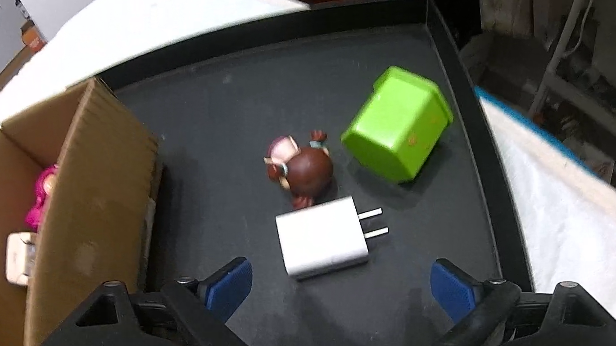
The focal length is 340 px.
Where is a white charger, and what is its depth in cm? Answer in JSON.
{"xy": [322, 244], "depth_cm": 17.1}
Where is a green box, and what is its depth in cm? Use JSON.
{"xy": [396, 123], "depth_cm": 17.1}
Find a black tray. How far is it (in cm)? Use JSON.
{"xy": [250, 101], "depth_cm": 24.9}
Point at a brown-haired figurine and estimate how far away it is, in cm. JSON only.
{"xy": [303, 170], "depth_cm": 18.7}
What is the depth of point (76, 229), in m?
0.129
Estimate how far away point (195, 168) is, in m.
0.228
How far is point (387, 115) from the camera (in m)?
0.174
